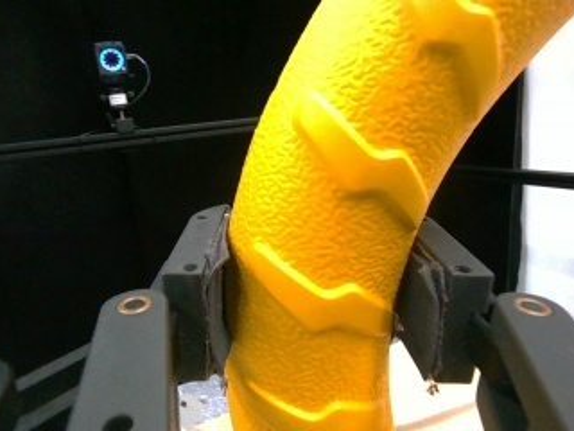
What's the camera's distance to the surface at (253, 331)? about 85 millimetres
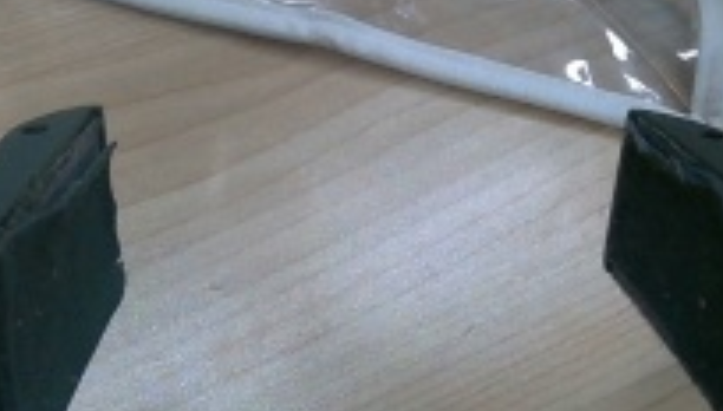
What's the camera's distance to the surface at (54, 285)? about 87 millimetres
